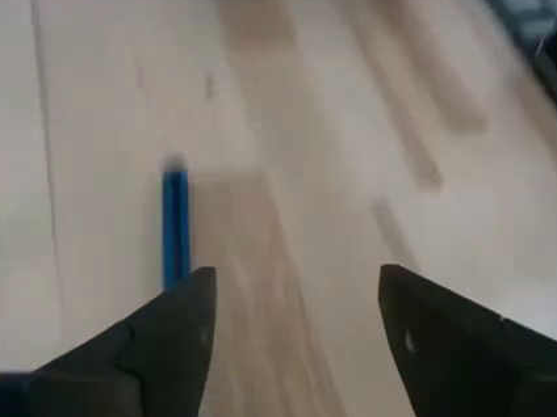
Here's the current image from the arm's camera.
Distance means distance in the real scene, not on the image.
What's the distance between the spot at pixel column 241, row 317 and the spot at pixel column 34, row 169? Between the spot at pixel column 241, row 317 and the spot at pixel column 34, row 169, the distance is 10.4 cm.
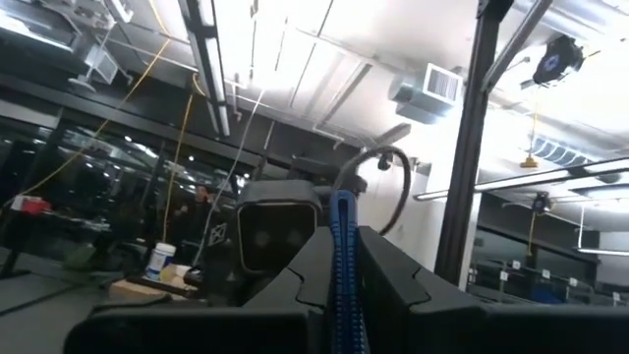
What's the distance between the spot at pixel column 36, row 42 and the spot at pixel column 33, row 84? Between the spot at pixel column 36, row 42 and the spot at pixel column 33, row 84, the distance is 59.1 cm.
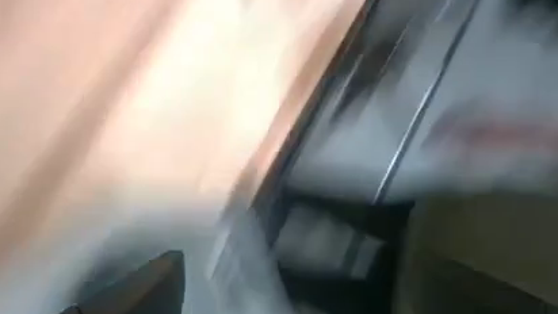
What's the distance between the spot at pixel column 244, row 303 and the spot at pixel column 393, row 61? Between the spot at pixel column 244, row 303 and the spot at pixel column 393, row 61, the distance is 22.7 cm.
